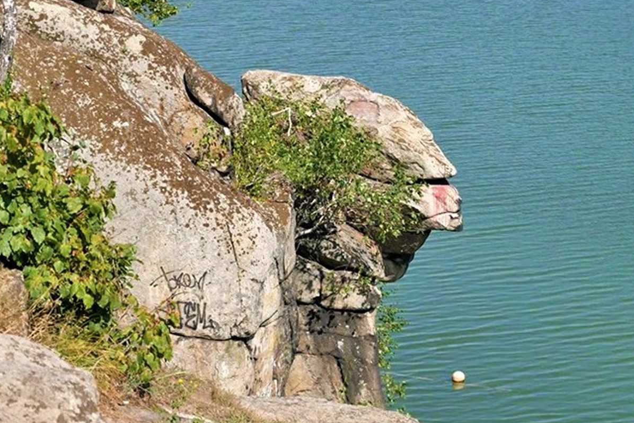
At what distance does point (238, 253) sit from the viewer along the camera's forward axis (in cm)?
1436

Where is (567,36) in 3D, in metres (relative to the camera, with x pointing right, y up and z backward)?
(8.23, 5.73, -45.68)

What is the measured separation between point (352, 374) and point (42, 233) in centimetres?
906

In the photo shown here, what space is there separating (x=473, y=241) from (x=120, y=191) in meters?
17.0

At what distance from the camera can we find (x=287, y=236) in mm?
15990

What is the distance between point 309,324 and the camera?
19.1 meters

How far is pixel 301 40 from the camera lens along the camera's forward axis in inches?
1761

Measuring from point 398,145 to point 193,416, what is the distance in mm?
9236

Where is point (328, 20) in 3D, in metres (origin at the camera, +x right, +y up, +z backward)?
(0.39, 6.55, -47.70)

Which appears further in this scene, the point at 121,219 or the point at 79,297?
the point at 121,219

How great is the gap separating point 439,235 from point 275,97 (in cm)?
1155

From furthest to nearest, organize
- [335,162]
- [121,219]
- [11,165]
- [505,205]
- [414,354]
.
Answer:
[505,205] → [414,354] → [335,162] → [121,219] → [11,165]

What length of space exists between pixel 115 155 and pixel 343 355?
6598 millimetres

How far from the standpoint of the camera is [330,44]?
145 feet

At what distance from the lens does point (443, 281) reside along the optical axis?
2825 centimetres

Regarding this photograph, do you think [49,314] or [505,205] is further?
[505,205]

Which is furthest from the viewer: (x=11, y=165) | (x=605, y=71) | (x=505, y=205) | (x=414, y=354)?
(x=605, y=71)

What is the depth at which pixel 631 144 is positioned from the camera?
3598cm

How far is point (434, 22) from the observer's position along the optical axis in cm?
4759

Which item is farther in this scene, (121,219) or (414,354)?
(414,354)

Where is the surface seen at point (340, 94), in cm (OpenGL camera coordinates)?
(34, 172, -2044)

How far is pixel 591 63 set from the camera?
42709 millimetres

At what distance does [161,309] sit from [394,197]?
6.27 meters
